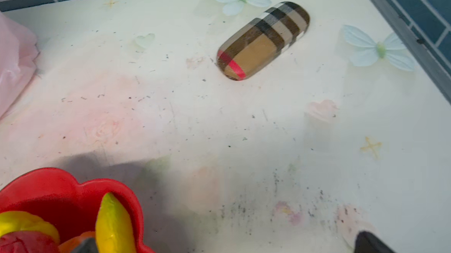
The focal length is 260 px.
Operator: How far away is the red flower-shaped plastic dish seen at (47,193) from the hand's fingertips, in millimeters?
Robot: 247 mm.
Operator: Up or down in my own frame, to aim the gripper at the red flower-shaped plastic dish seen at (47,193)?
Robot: Down.
